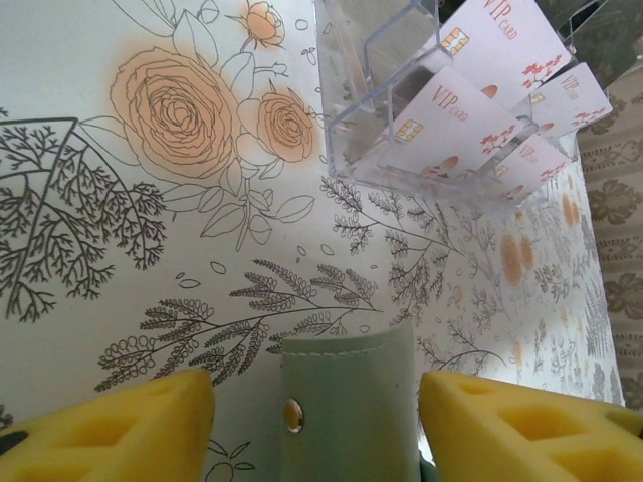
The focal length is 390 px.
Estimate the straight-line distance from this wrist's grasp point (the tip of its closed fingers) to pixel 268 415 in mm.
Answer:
39

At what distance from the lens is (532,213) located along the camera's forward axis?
0.35m

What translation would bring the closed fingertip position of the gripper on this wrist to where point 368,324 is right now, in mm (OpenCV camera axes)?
(16, 0, 68)

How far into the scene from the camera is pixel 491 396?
0.07 m

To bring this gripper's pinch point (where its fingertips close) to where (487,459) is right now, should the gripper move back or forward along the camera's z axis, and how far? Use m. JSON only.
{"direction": "back", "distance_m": 0.027}

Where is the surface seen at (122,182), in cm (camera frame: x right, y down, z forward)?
(-5.2, -1.5, 10.0)

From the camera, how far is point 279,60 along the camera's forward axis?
14.8cm

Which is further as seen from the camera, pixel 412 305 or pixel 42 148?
pixel 412 305

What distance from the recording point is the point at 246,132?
132 millimetres

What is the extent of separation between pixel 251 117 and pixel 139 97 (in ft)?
0.12

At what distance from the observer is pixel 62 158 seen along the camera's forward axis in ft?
0.30

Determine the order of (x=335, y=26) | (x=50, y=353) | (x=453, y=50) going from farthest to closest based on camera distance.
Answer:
1. (x=335, y=26)
2. (x=453, y=50)
3. (x=50, y=353)

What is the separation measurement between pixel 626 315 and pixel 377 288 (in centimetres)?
56.7

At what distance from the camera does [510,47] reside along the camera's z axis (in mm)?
159

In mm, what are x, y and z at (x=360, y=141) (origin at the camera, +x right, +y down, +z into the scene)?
(15, -42, 164)

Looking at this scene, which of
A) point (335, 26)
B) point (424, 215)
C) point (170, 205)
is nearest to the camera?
point (170, 205)

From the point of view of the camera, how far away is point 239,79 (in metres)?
0.13

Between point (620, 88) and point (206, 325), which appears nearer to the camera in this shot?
point (206, 325)

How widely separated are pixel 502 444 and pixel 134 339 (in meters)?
0.08

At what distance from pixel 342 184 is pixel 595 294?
48.5 centimetres

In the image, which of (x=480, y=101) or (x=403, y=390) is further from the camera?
(x=480, y=101)

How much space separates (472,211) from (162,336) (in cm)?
21.3

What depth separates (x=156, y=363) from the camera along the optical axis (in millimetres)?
100

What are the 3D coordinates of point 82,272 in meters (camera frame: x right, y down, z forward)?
(-0.057, 0.007, 0.091)

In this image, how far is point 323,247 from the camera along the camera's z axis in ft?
0.49

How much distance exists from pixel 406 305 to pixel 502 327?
0.12m

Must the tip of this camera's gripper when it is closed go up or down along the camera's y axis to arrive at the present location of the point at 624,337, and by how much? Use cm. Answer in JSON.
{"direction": "down", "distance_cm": 10.4}
